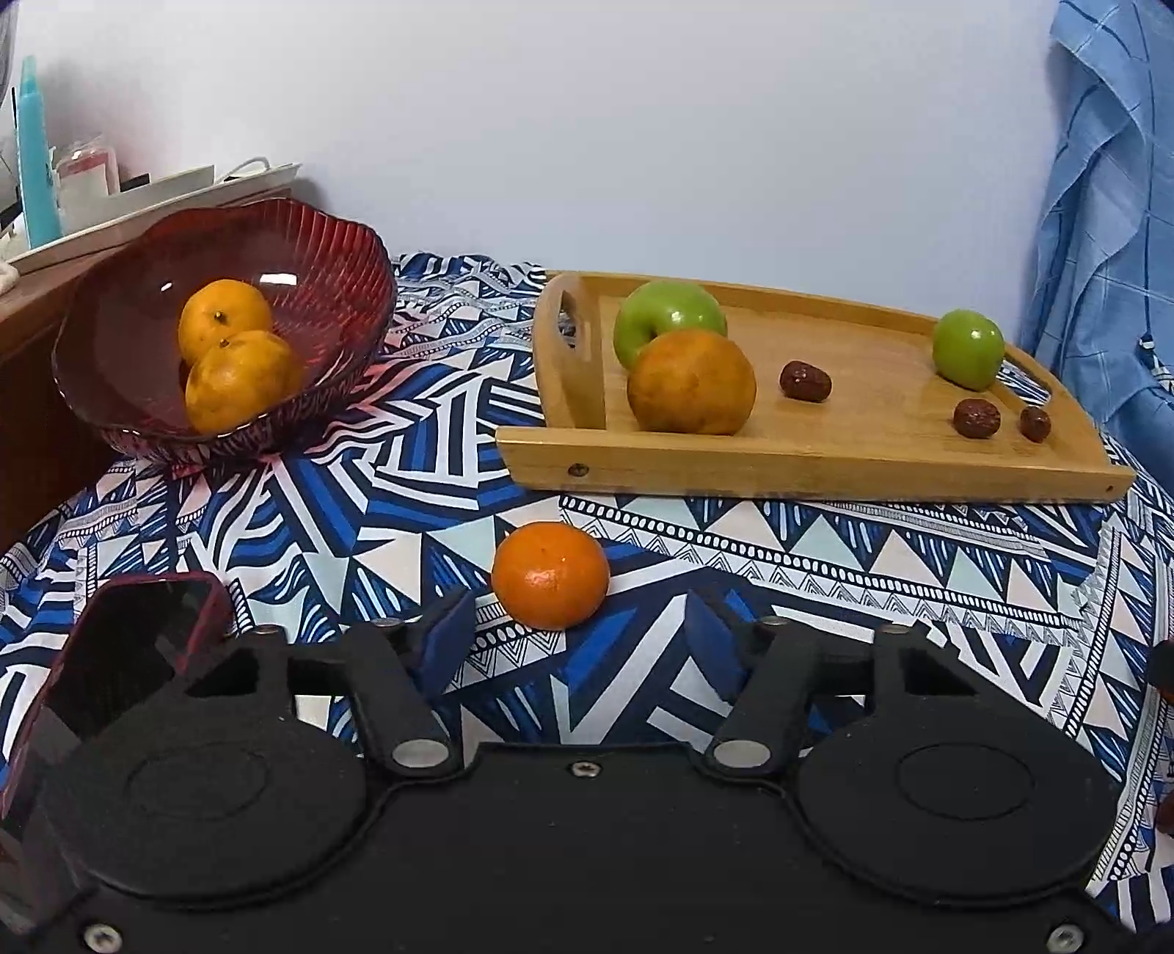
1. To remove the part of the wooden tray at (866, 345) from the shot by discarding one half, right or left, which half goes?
Right.
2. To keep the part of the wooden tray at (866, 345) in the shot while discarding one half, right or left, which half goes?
Left.
